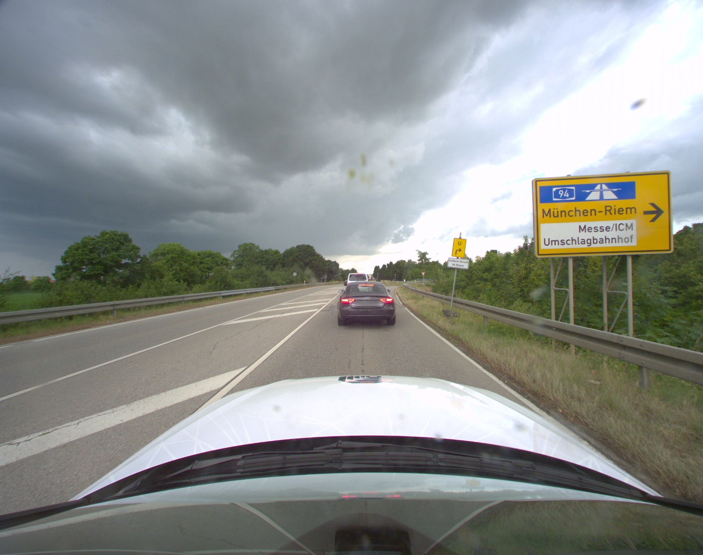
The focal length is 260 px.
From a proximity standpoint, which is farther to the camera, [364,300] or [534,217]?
[364,300]

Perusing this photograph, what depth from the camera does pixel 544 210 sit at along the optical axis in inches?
198

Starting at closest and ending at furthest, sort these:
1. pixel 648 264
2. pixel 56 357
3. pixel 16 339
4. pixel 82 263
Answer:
1. pixel 56 357
2. pixel 16 339
3. pixel 648 264
4. pixel 82 263

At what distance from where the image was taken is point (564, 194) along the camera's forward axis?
5.00 m

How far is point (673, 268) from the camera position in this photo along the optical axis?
1137 cm

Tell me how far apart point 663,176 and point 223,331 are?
10.6 meters

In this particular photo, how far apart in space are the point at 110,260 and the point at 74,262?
368 centimetres

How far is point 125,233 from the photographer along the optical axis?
3696 cm

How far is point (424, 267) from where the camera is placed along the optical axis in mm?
79168

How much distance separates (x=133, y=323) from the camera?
945 centimetres

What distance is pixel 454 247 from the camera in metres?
8.80

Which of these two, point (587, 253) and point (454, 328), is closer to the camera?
point (587, 253)

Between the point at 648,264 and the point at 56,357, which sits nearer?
the point at 56,357

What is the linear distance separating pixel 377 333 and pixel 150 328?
735 centimetres

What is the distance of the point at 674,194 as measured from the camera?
4.68 m

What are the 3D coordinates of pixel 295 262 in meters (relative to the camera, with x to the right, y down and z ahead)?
(-18.29, -4.09, 78.93)

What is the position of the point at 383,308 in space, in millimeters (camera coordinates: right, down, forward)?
(779, 927, 7546)

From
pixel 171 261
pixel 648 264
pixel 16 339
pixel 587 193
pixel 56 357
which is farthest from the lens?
pixel 171 261

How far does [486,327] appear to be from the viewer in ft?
21.1

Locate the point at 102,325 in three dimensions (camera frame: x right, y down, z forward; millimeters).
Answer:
(-8656, 1678, 8975)

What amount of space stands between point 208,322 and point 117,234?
40149 mm

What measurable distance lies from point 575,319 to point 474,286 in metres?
26.7

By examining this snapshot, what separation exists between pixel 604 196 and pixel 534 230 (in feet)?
4.54
